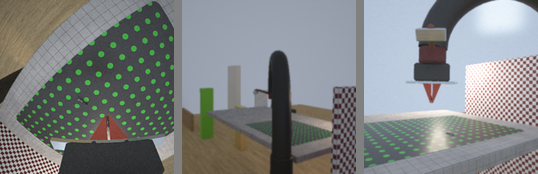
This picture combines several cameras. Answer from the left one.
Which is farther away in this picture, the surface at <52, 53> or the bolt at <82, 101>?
the bolt at <82, 101>
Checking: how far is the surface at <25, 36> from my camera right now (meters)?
Somewhere near 0.860 m.
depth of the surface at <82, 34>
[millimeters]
Its depth is about 195 mm.
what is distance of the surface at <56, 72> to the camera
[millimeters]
I'd estimate 233 mm.
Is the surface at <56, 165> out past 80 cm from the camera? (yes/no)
No
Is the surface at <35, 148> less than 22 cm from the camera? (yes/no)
No
